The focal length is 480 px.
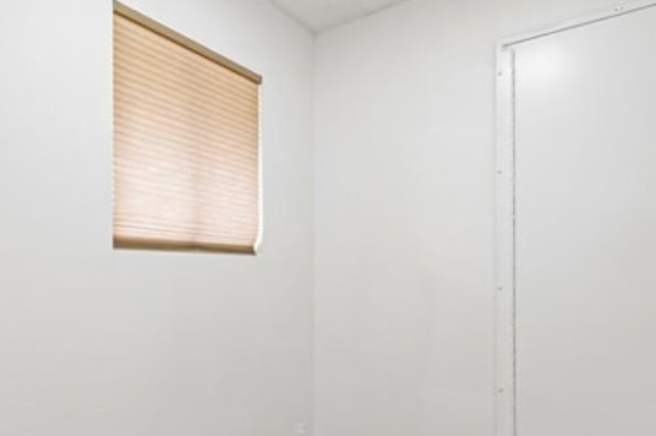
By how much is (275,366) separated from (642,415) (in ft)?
5.43

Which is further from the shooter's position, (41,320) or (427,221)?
(427,221)

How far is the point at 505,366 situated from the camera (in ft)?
7.96

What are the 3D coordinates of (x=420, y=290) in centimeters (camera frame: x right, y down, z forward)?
(48, 41, 269)

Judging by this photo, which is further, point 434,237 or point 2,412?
point 434,237

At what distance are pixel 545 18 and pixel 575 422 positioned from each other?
1864 millimetres

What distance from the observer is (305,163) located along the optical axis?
3041mm

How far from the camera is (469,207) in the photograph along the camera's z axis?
262 cm

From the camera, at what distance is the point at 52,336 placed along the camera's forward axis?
148 centimetres

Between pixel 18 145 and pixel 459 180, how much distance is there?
206cm

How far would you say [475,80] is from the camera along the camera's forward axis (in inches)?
106

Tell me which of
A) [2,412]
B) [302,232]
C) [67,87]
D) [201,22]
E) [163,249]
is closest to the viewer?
[2,412]

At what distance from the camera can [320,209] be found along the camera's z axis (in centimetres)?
307

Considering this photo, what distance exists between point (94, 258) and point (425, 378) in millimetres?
1845

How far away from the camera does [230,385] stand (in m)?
2.27

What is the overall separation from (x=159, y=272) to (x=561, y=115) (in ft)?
6.38

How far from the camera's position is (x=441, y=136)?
2.74m

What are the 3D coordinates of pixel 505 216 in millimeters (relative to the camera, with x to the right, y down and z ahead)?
(827, 12, 2512)

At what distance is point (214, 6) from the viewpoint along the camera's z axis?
2.41 m

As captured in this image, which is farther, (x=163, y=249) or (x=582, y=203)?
(x=582, y=203)

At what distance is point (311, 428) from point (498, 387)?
113 cm

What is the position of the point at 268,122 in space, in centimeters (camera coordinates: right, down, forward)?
(-35, -52, 274)

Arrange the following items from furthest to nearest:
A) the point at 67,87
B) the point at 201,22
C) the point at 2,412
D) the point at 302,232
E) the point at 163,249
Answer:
the point at 302,232, the point at 201,22, the point at 163,249, the point at 67,87, the point at 2,412
